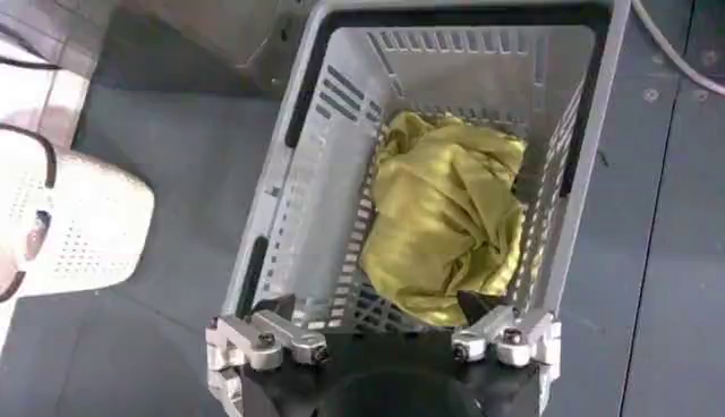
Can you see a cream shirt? no
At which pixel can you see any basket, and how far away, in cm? (306,170), 43 centimeters
